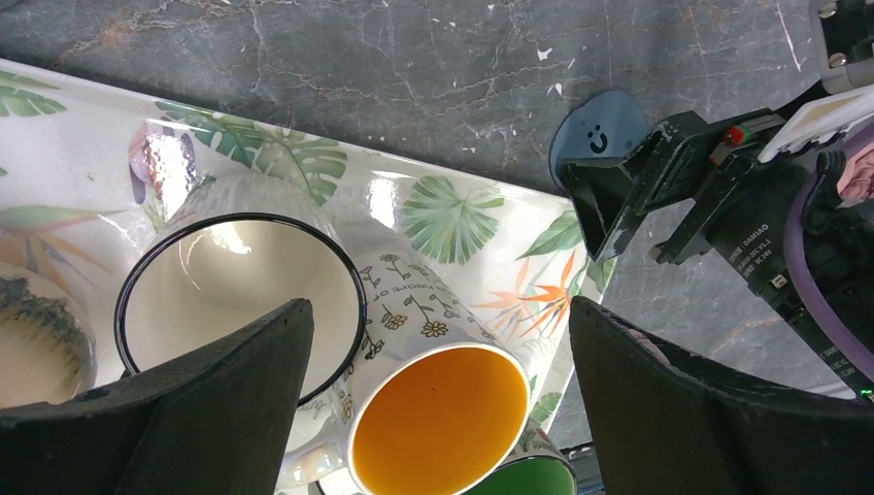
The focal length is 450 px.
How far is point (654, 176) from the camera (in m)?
0.209
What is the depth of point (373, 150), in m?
0.248
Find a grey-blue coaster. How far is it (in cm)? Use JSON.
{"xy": [602, 129], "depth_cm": 32.2}
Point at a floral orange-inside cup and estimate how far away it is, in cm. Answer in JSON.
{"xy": [429, 394], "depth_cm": 26.5}
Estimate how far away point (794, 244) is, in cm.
20.0
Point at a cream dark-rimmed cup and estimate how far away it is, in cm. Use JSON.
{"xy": [246, 253], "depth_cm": 24.5}
